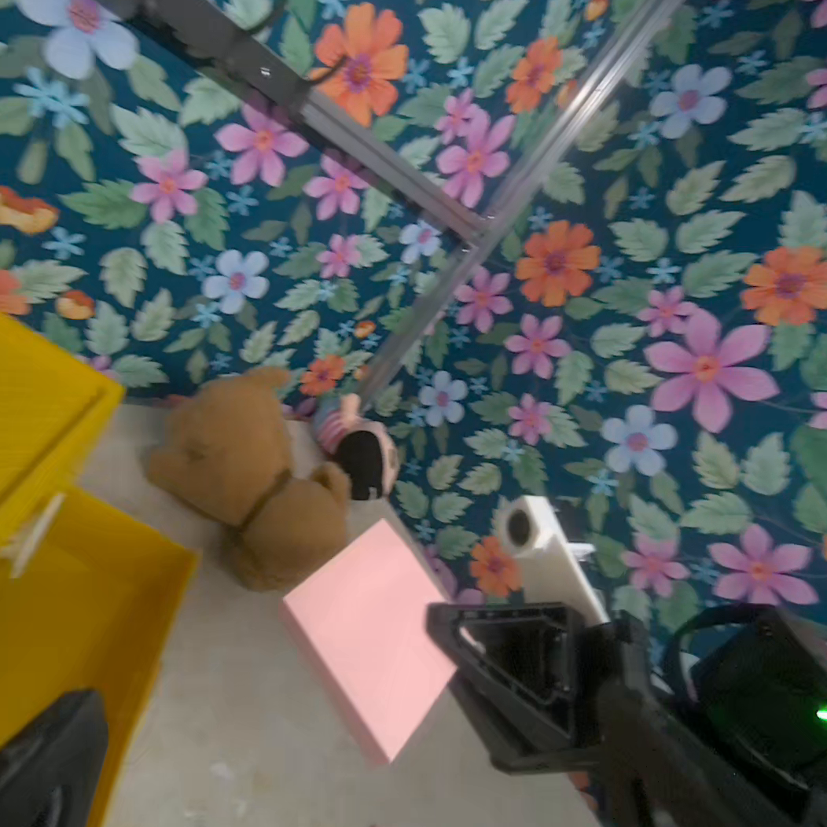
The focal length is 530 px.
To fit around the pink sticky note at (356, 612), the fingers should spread 5.6 cm.
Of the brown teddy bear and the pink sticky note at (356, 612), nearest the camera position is the pink sticky note.
